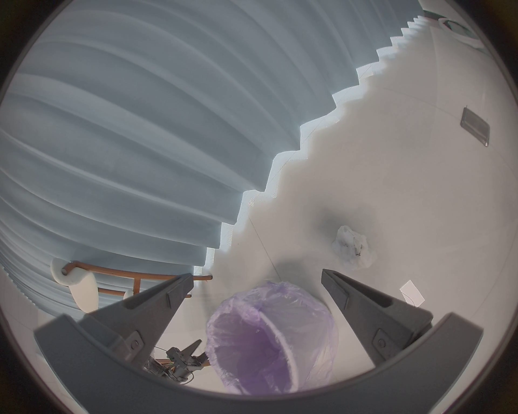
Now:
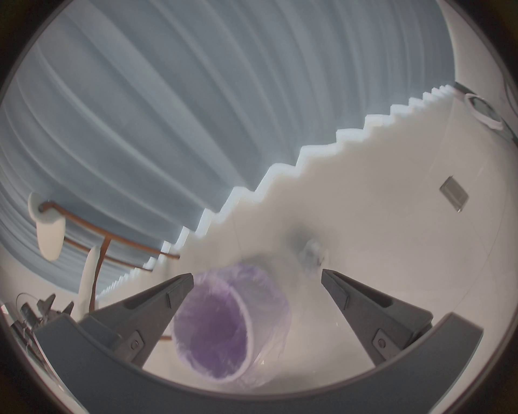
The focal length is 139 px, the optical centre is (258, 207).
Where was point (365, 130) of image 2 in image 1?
[361, 84]
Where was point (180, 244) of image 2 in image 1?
[209, 264]
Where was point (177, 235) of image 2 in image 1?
[204, 256]
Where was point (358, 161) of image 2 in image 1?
[367, 121]
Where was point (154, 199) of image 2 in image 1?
[168, 229]
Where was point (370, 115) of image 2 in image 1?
[359, 68]
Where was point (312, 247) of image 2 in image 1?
[344, 236]
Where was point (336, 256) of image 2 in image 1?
[376, 238]
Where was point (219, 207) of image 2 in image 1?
[235, 217]
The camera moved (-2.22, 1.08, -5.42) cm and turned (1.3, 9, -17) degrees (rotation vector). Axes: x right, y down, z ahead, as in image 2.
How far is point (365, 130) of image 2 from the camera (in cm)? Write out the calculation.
Match in image 1: (361, 84)
Lens distortion: too large to triangulate
Depth ~ 50.5 cm
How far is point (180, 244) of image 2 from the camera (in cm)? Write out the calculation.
Match in image 1: (209, 264)
Lens distortion: too large to triangulate
Depth ~ 73.9 cm
